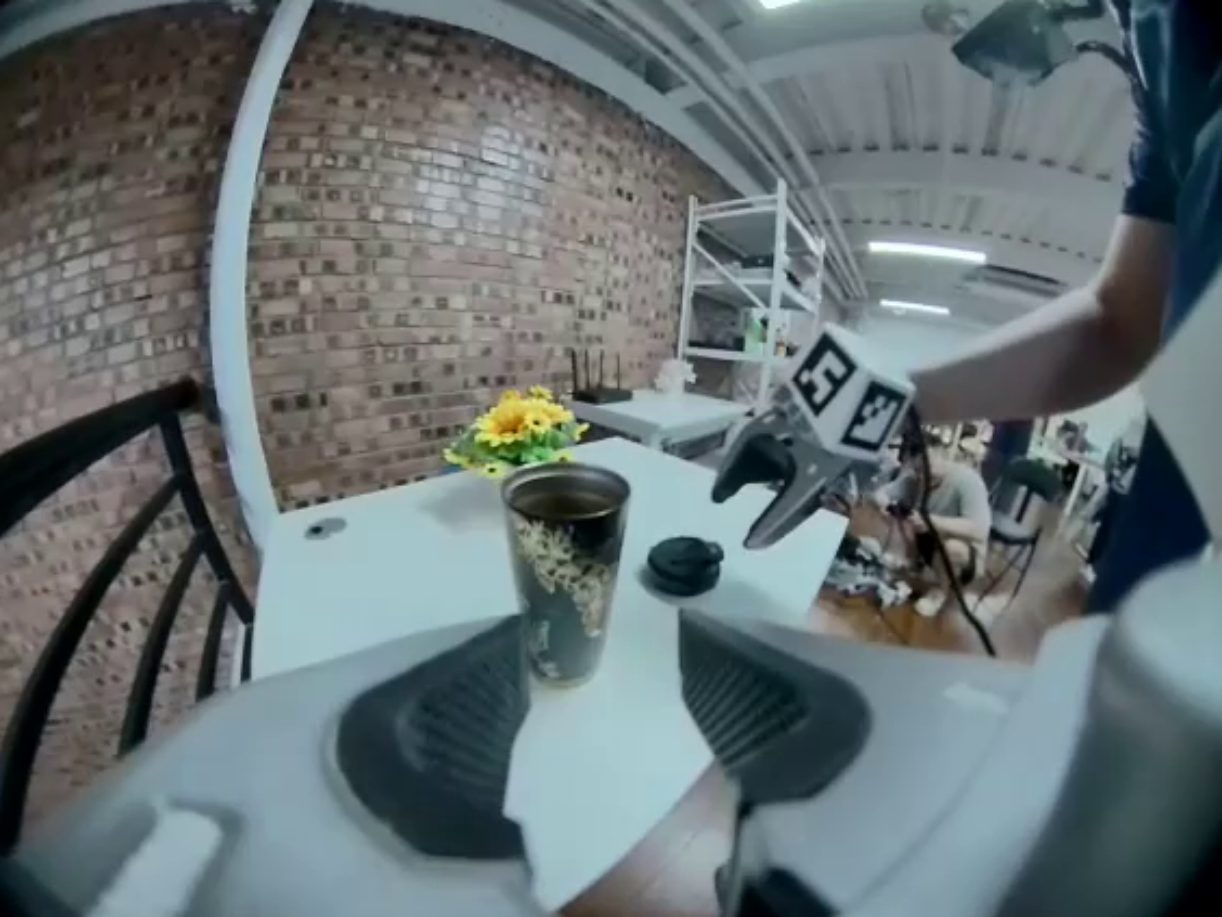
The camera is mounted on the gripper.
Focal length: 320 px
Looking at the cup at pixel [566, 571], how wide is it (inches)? Looks like 2.5 in.
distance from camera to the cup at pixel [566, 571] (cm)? Depth: 18.2 cm.
